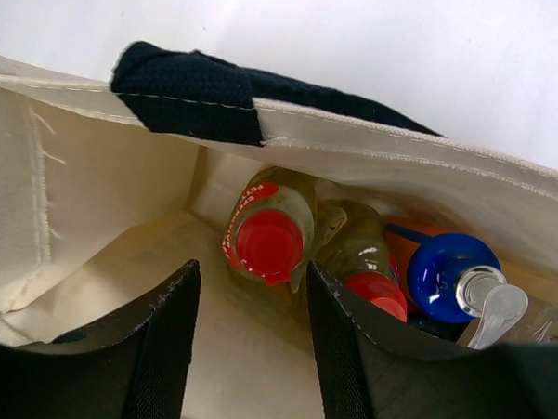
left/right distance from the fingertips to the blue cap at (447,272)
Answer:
11.3 cm to the right, more or less.
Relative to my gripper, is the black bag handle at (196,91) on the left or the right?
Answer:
Looks like left.
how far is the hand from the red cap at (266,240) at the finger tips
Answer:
About 1.1 cm.
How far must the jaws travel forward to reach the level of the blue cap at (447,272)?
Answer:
About 2.9 cm, forward only.
